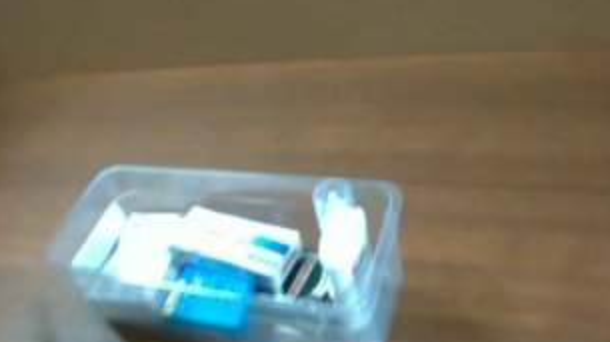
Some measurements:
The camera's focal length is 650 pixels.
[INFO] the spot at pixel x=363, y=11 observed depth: 804 millimeters.
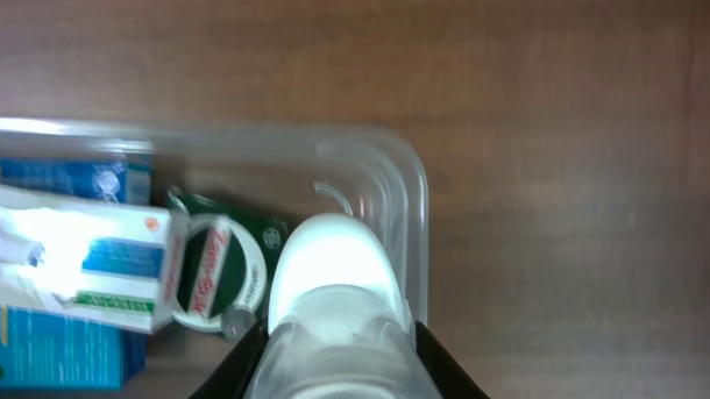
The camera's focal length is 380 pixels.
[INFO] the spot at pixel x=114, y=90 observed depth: 211 millimeters.
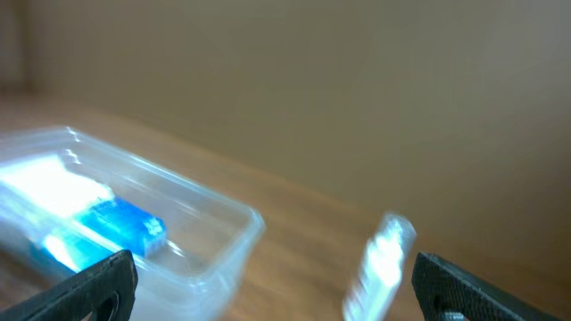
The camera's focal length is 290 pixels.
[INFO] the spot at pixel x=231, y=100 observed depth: 646 millimeters.
